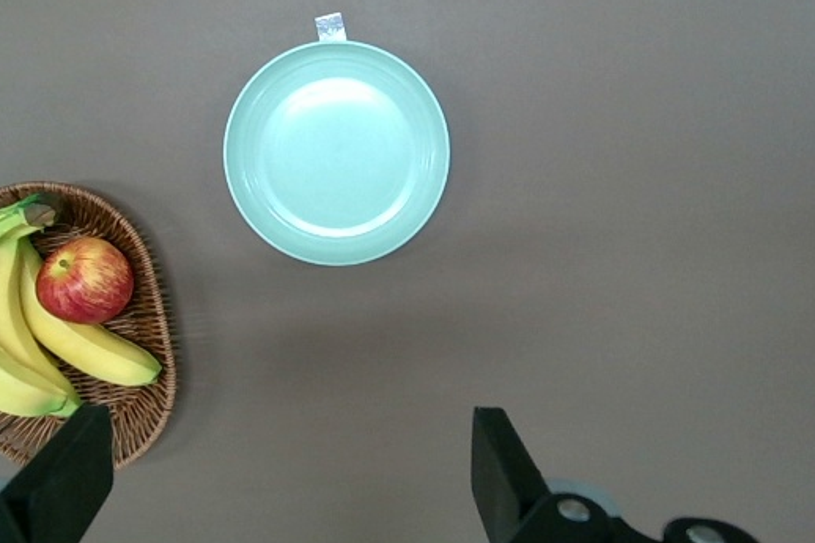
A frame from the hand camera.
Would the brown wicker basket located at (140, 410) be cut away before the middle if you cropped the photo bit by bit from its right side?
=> No
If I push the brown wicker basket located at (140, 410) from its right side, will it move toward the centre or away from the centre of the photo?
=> Away from the centre
